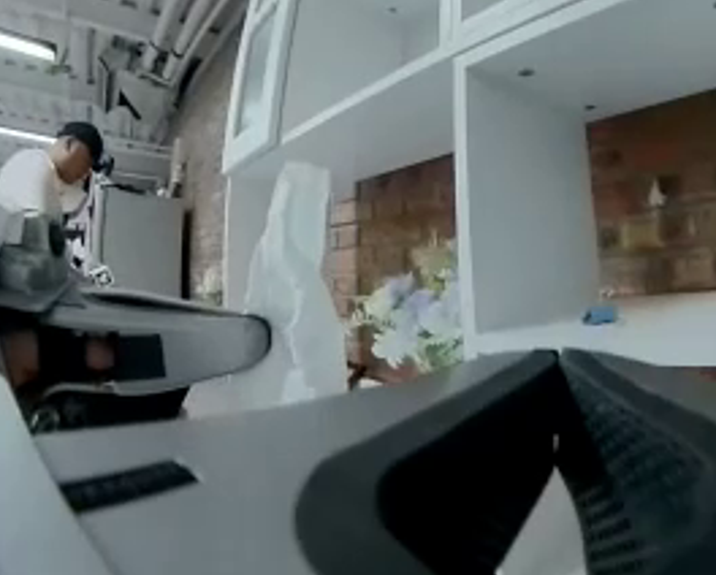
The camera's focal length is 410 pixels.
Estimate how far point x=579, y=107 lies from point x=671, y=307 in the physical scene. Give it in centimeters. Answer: 24.2 centimeters
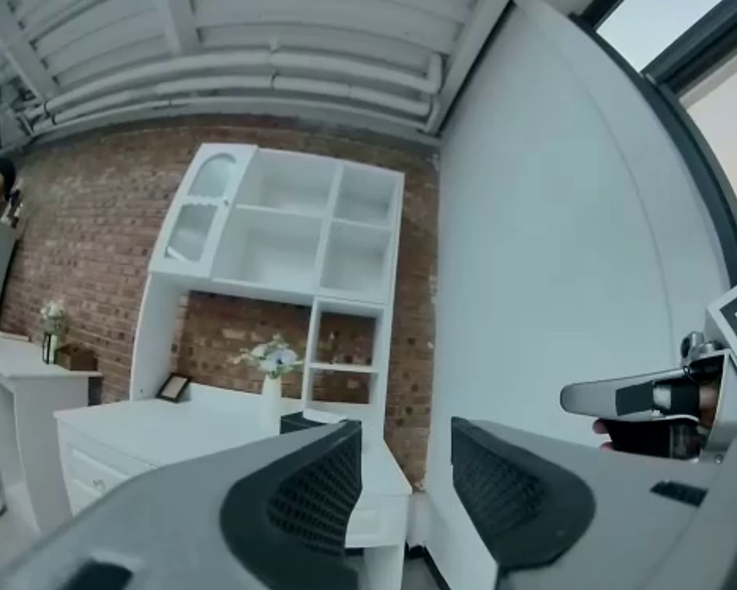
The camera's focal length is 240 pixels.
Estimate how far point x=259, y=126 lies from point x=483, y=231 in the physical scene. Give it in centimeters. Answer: 155.0 centimeters
